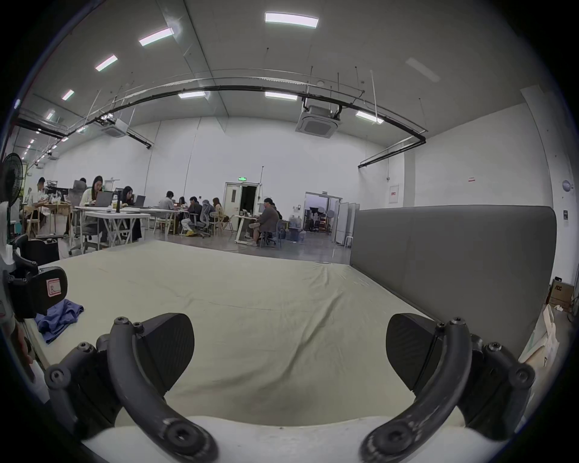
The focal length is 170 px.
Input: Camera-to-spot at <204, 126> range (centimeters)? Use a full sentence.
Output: Measured from the camera, the spot at <204, 126> is 642.2 cm away.
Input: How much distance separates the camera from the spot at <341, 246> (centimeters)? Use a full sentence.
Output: The estimated depth of the spot at <341, 246> from the camera is 682.5 cm.
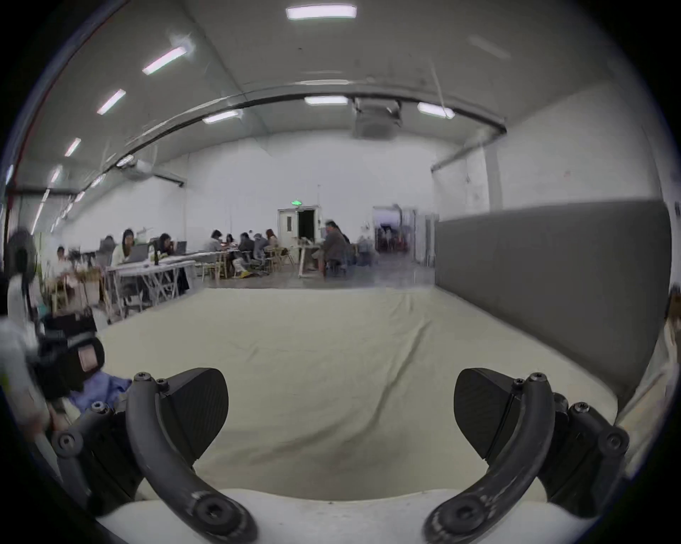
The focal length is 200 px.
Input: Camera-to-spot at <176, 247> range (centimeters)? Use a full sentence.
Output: Measured from the camera, the spot at <176, 247> is 255.6 cm away.
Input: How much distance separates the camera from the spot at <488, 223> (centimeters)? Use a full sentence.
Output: The estimated depth of the spot at <488, 223> from the camera is 78.2 cm.
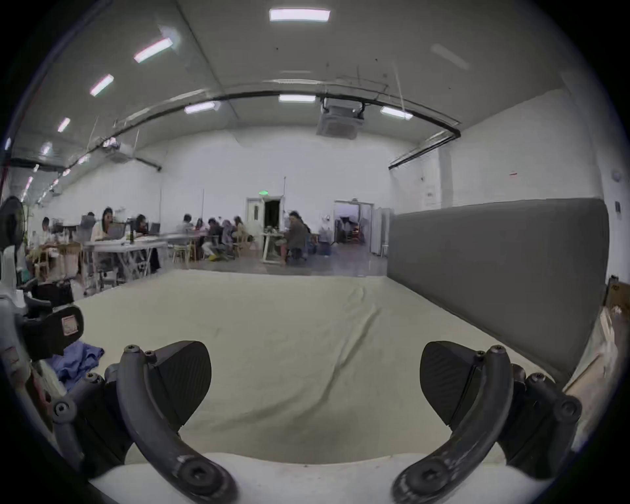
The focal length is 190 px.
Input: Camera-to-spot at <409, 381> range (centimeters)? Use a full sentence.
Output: Measured from the camera, the spot at <409, 381> is 35.7 cm away.
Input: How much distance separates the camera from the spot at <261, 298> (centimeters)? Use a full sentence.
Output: The estimated depth of the spot at <261, 298> from the camera is 94.6 cm.
